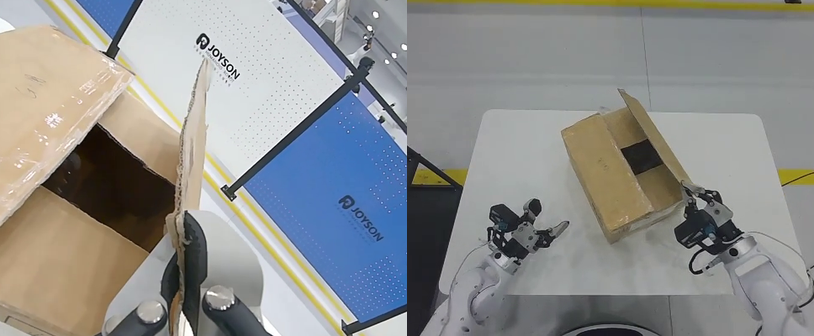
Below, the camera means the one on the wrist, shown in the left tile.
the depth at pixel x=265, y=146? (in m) around 2.212 m
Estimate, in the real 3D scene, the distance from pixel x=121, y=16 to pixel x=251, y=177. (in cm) around 153.1 cm
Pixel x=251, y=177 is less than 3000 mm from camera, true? yes
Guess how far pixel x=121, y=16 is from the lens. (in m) around 2.264 m
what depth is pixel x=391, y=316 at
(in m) around 2.035 m
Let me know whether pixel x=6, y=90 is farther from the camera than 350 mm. no
